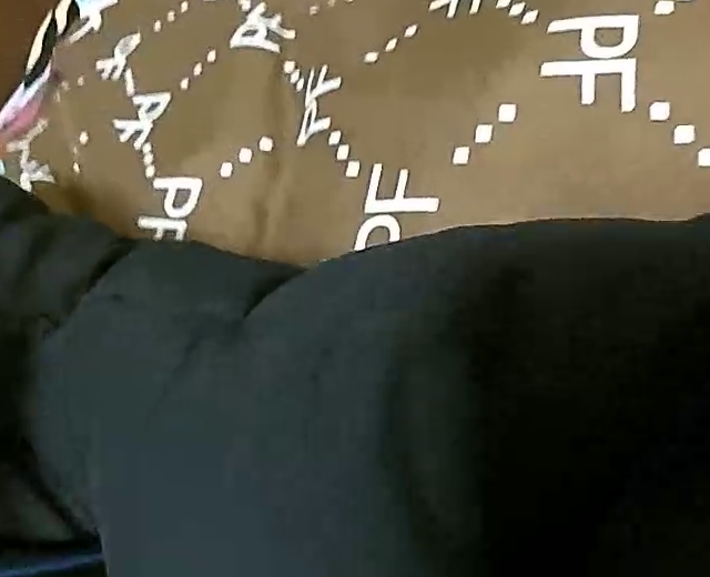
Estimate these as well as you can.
Question: Report the depth value at pixel 604,76.
Answer: ~17.1 cm

Question: Report the depth value at pixel 273,224.
Answer: ~23.0 cm

Question: Report the depth value at pixel 208,182.
Answer: ~25.6 cm

